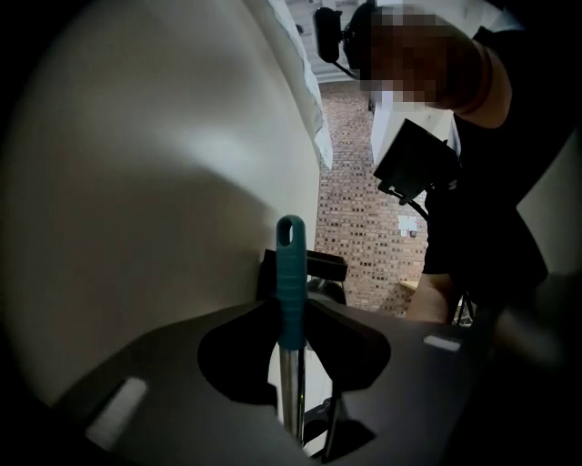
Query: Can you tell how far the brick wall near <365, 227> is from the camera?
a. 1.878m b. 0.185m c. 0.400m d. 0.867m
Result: a.
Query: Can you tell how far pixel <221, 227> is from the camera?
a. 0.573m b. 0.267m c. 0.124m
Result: c.
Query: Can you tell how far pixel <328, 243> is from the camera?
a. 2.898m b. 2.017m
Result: b.
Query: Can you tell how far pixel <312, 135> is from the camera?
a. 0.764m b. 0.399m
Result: b.
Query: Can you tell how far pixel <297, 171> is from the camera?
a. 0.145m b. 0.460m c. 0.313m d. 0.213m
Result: c.
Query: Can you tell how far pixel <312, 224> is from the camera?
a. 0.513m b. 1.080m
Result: a.
